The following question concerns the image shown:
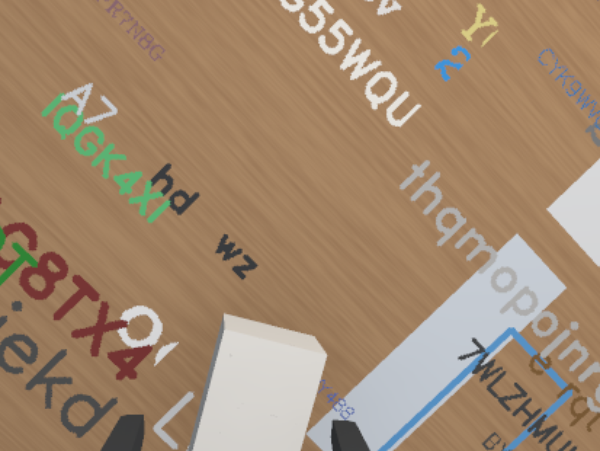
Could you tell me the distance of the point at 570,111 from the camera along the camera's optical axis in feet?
0.558

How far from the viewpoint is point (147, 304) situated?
15.7 cm

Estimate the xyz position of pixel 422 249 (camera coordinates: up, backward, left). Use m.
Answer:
(-0.007, -0.166, -0.032)

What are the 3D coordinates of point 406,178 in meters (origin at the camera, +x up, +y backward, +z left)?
(0.012, -0.165, -0.027)

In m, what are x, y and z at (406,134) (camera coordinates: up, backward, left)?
(0.023, -0.165, -0.027)

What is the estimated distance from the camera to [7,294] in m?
0.153

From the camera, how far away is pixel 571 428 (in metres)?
0.174

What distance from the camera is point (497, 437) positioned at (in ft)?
0.563

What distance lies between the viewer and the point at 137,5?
15.4cm

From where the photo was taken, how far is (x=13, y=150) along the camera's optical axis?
5.96 inches

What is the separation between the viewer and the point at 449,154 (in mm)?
166

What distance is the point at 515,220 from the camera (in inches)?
6.67
